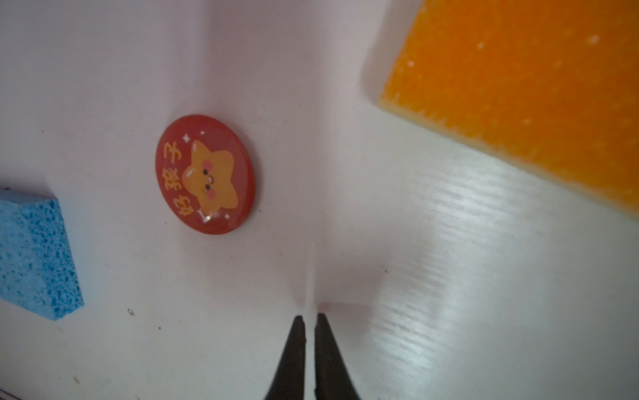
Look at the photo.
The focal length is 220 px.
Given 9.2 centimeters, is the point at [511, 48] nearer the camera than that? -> yes
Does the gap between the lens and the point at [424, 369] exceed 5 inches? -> no
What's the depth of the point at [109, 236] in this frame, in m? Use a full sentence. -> The point at [109, 236] appears at a camera distance of 0.13 meters.
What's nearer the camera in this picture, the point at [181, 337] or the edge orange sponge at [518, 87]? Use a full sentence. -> Comparing how far the point at [181, 337] and the edge orange sponge at [518, 87] are from the camera, the nearer is the edge orange sponge at [518, 87].
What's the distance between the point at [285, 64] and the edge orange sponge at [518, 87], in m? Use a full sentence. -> As the crow flies, the point at [285, 64] to the edge orange sponge at [518, 87] is 0.07 meters.
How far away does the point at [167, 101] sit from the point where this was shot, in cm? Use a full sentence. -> In camera coordinates, the point at [167, 101] has a depth of 10 centimeters.
